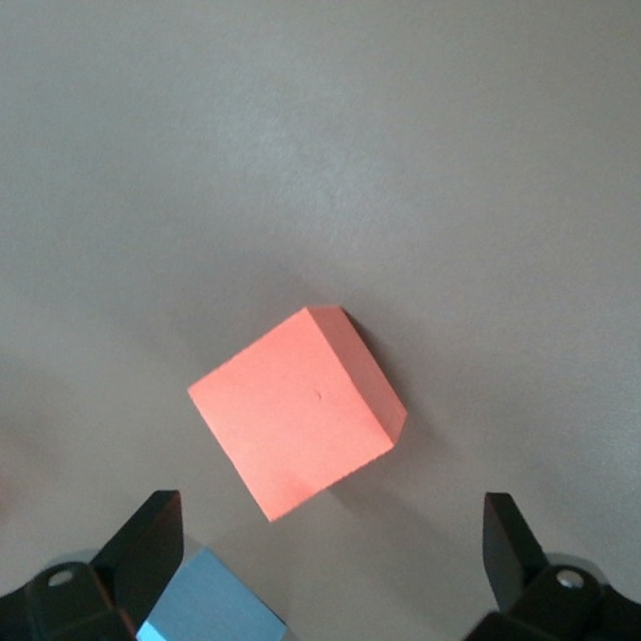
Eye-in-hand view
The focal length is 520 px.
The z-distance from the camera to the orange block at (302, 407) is 19.7cm.
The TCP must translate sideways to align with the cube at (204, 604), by 6.6cm left.
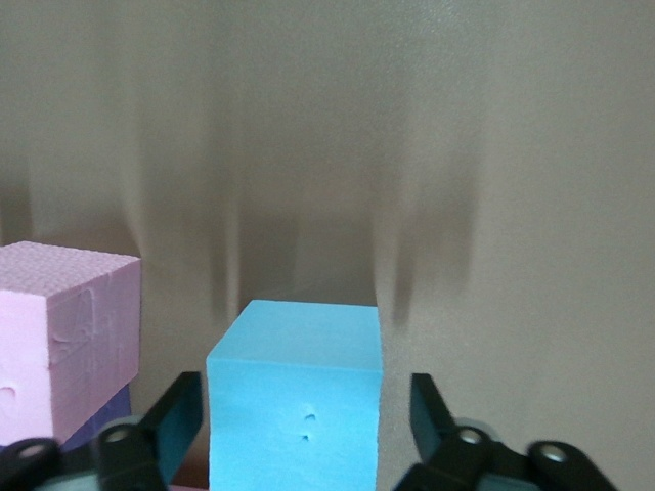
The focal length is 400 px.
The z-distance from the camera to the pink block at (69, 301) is 14.4cm.
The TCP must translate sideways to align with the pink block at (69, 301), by 8.5cm left.
